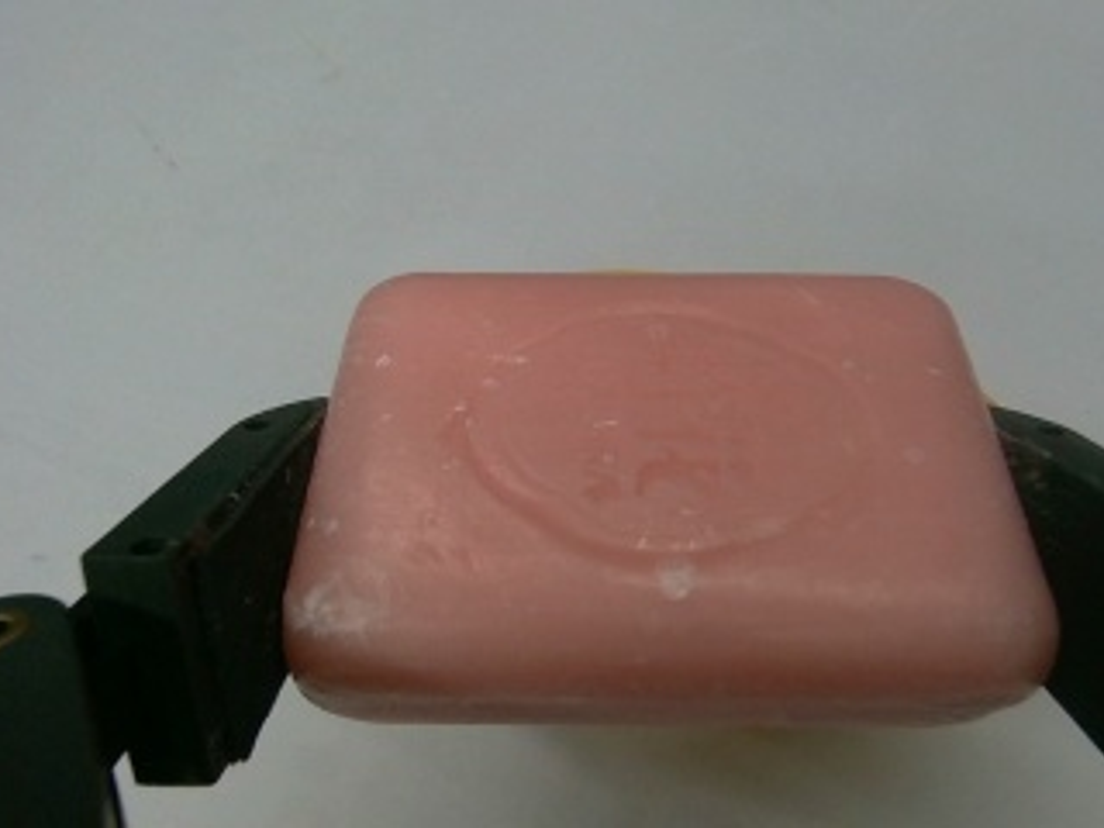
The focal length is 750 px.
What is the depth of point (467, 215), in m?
0.251
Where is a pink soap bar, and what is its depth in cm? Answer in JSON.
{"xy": [664, 512], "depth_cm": 7.3}
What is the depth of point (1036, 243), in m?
0.220
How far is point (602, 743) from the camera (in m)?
0.167
